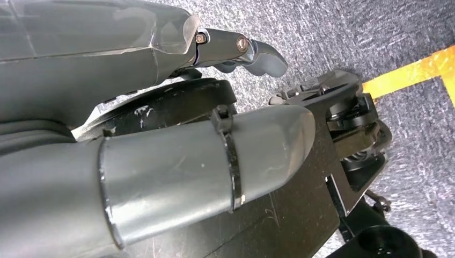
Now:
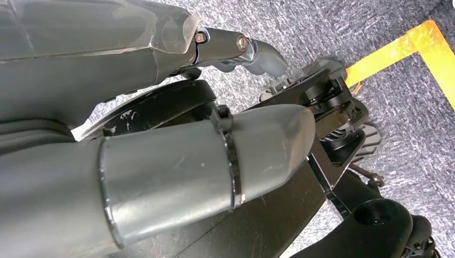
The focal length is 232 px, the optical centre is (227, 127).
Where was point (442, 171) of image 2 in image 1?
[446, 201]
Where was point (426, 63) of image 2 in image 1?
[446, 89]
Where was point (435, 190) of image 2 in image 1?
[436, 218]
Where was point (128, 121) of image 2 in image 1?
[142, 117]
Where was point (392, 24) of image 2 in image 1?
[418, 44]
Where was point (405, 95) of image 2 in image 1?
[420, 118]
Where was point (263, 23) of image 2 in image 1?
[283, 25]
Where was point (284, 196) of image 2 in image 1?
[298, 219]
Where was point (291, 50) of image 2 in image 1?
[308, 56]
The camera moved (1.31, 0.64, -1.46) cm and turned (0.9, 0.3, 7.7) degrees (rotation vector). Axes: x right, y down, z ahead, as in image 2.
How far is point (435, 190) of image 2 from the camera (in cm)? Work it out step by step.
In image 1: (436, 218)
Lens distortion: small
Without the rotation = (436, 218) rotated by (-0.9, -0.3, -7.7) degrees = (445, 193)
Disparity in x = 445 − 435 = 10 px
Pixels from centre = 445 − 227 = 218 px
Depth = (focal length × move right − pixels from centre × move ahead) ÷ disparity = (232 × 1.31 − 218 × (-1.46)) ÷ 10 = (303.92 − (-318.28)) ÷ 10 = 622.2 ÷ 10 = 62.2 cm
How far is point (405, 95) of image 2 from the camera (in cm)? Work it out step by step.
In image 1: (420, 118)
Lens distortion: small
Without the rotation = (420, 118) rotated by (-0.9, -0.3, -7.7) degrees = (415, 96)
Disparity in x = 415 − 405 = 10 px
Pixels from centre = 415 − 227 = 188 px
Depth = (focal length × move right − pixels from centre × move ahead) ÷ disparity = (232 × 1.31 − 188 × (-1.46)) ÷ 10 = (303.92 − (-274.48)) ÷ 10 = 578.4 ÷ 10 = 57.8 cm
